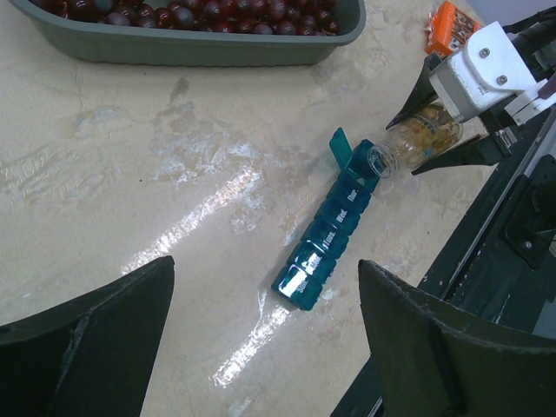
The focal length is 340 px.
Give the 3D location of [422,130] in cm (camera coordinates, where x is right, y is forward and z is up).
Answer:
(13.6, 32.8, 7.8)

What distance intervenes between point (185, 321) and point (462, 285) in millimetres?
318

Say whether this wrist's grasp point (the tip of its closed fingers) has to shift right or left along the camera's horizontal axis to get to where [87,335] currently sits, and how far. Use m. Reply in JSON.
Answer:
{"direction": "left", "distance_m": 0.039}

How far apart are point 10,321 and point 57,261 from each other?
1.96 inches

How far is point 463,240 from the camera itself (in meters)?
0.43

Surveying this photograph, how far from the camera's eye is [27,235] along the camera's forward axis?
0.857 ft

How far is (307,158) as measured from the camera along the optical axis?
0.38m

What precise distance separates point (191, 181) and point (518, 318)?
417 mm

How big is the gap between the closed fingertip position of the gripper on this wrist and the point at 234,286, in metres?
0.17

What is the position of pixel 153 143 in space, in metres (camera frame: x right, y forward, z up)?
(-0.123, 0.318, 0.064)

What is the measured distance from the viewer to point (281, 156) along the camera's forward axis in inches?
14.33

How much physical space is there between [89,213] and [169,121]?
11.4 centimetres

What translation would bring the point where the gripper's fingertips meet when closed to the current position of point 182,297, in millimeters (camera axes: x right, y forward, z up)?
(-79, 141, -49)

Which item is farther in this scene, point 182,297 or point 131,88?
point 131,88

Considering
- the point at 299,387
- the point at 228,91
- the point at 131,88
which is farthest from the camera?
the point at 228,91

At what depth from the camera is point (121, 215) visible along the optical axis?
29.0 cm

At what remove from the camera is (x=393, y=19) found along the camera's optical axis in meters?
0.50

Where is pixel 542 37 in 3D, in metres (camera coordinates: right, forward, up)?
(0.193, 0.249, 0.129)

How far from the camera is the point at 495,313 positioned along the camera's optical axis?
0.40m

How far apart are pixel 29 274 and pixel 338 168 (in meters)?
0.30

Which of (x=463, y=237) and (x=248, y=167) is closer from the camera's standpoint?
(x=248, y=167)

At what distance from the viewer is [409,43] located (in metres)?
0.50

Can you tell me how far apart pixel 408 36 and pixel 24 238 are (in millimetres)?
539

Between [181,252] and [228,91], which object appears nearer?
[181,252]

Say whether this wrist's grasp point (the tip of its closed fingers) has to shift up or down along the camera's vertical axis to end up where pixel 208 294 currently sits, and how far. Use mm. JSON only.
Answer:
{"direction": "down", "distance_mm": 49}

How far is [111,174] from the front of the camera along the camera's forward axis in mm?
297

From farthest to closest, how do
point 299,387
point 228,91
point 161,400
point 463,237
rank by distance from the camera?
point 463,237 → point 228,91 → point 299,387 → point 161,400
